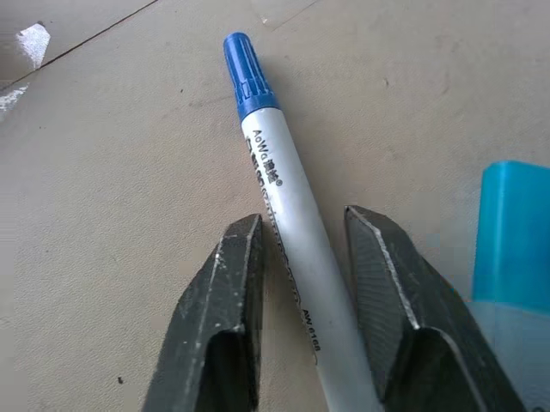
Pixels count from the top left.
slim blue-capped marker position in the image - (x=288, y=207)
estimated depth of the surface at (x=467, y=106) - 12 centimeters
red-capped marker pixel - not found
